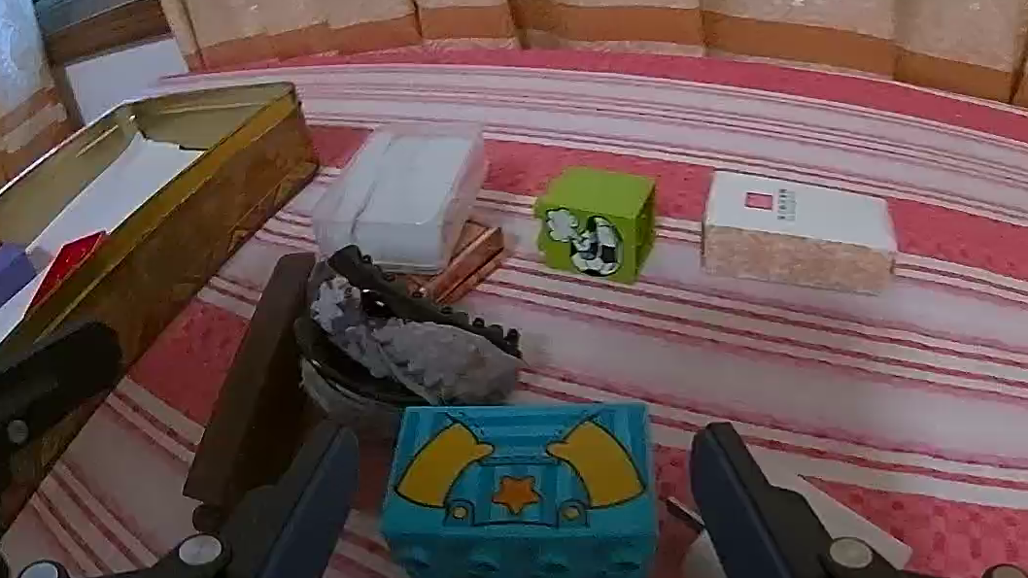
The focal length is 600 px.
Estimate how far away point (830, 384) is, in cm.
17.9
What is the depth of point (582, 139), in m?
0.33
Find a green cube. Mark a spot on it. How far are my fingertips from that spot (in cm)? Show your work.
Where the fingertips would meet: pixel (527, 440), depth ≈ 12.9 cm
Green cube: pixel (593, 217), depth ≈ 21.9 cm
Ahead = object depth - fingertip depth = 21.9 - 12.9 = 9.0 cm
Right of the fingertips ≈ 2.5 cm
Down from the fingertips ≈ -5.8 cm
Total distance = √(ahead² + right² + down²) = √(9.0² + 2.5² + (-5.8)²) = 11.0 cm
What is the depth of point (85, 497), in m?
0.17
